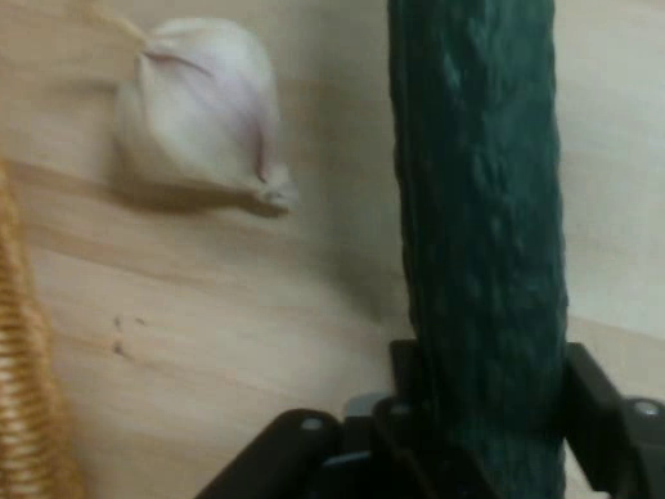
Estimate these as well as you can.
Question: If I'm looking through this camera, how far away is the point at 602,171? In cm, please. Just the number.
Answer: 23.4

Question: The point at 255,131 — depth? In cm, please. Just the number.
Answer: 20.9

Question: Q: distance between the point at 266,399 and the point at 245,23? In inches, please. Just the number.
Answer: 4.6

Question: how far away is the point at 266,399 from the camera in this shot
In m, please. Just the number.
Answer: 0.243

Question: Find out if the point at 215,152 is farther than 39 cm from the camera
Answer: No

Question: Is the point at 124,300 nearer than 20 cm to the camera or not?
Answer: No

